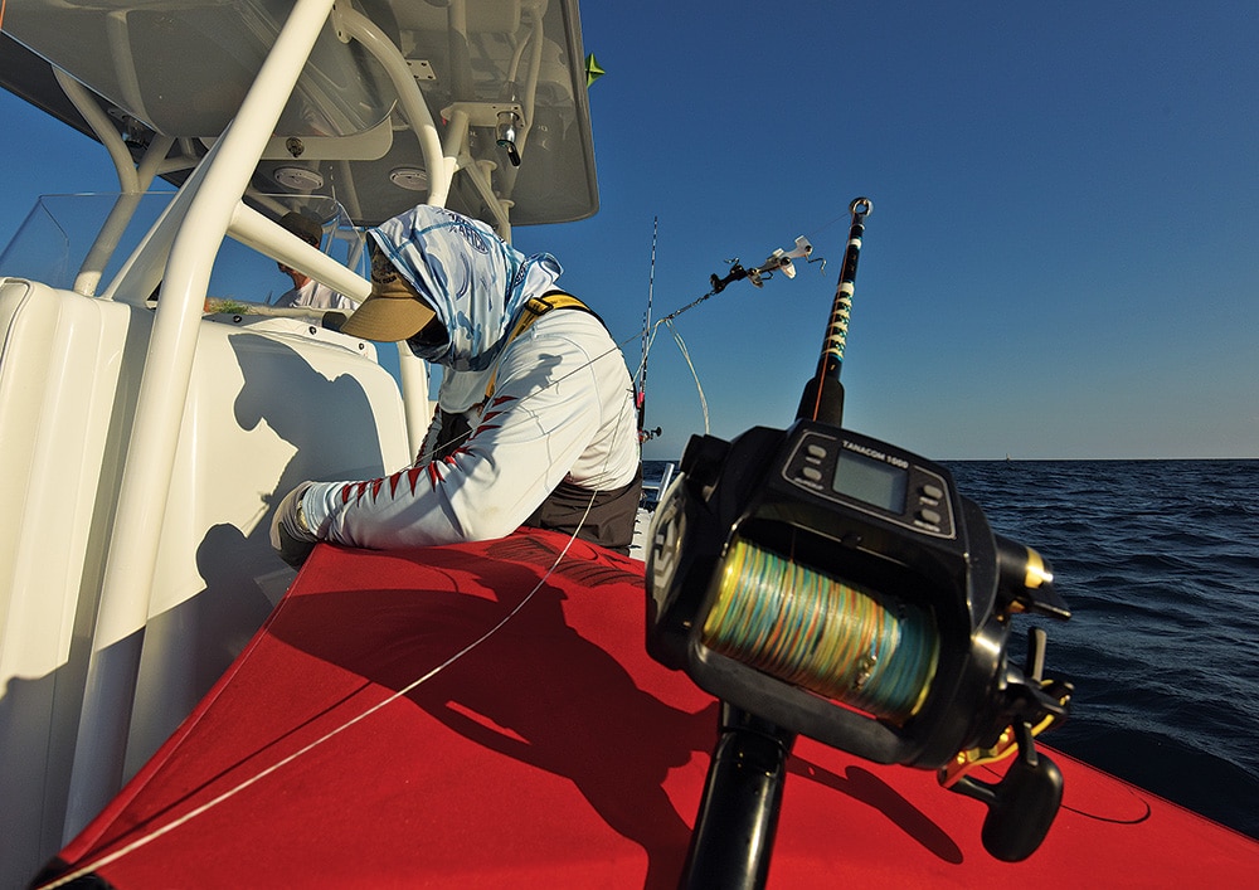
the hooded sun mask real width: 28cm
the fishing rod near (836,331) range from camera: 129cm
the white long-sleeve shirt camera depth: 102cm
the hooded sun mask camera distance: 129cm
